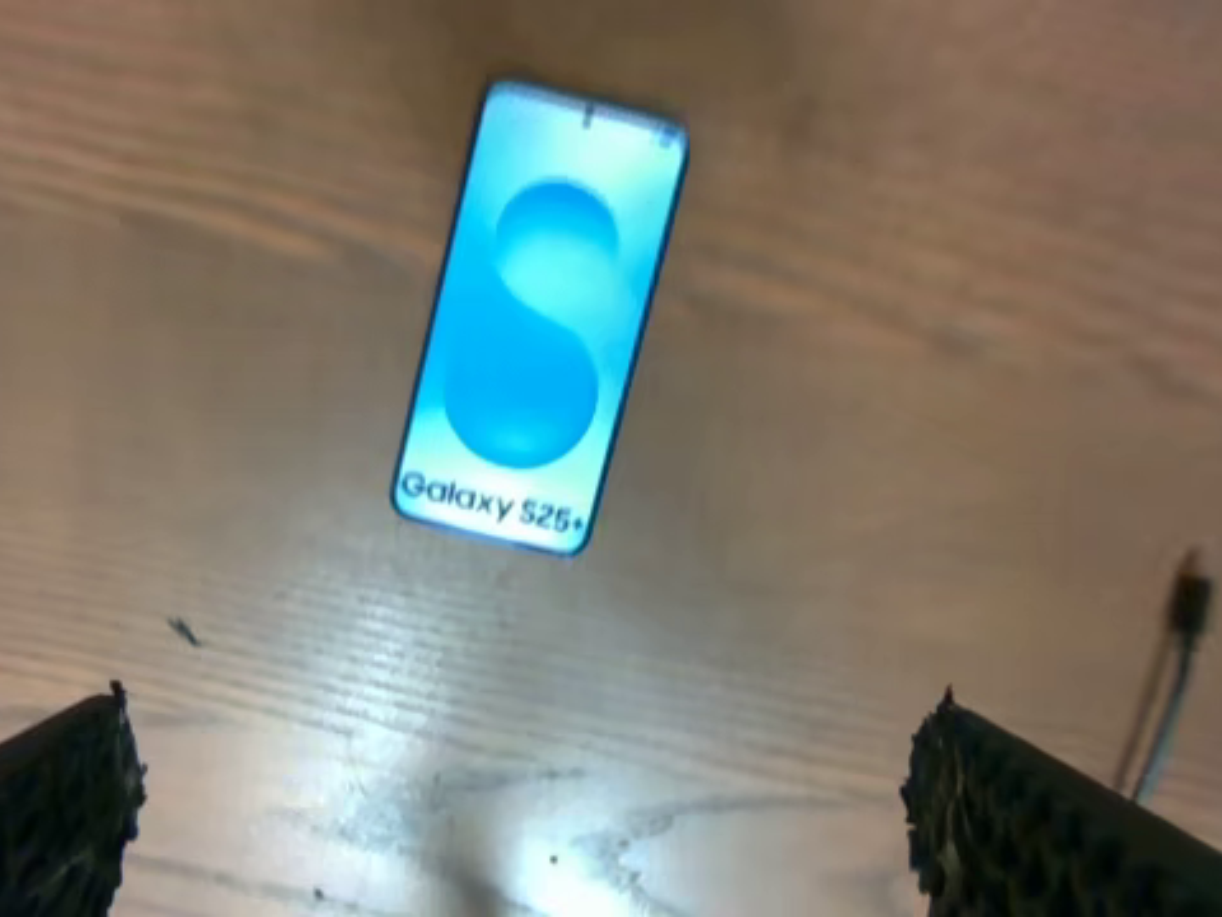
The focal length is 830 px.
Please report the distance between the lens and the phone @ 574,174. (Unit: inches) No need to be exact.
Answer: 11 inches
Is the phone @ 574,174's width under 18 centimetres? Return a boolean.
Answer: true
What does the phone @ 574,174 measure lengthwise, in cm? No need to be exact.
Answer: 16 centimetres
